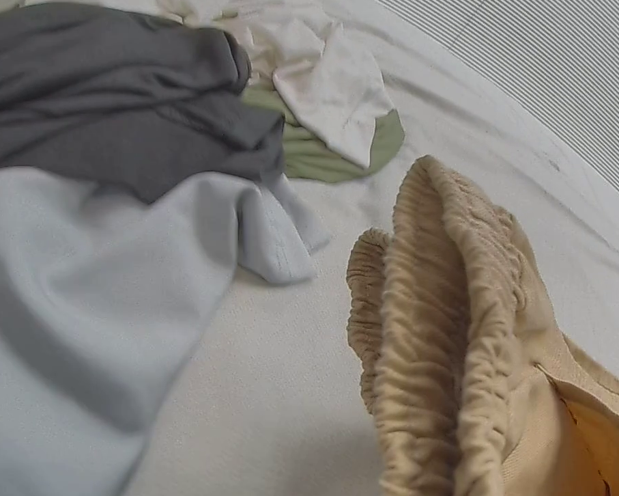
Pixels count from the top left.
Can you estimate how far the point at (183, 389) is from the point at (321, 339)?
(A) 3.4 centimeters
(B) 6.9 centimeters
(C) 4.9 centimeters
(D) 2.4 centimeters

(B) 6.9 centimeters

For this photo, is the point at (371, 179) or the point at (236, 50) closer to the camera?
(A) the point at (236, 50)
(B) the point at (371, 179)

(A) the point at (236, 50)

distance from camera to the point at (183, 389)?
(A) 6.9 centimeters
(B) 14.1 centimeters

(B) 14.1 centimeters

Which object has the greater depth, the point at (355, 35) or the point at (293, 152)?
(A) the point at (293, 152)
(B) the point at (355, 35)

(B) the point at (355, 35)

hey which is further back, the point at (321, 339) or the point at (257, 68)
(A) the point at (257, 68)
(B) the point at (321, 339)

(A) the point at (257, 68)

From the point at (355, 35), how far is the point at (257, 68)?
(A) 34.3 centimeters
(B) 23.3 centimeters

(A) 34.3 centimeters

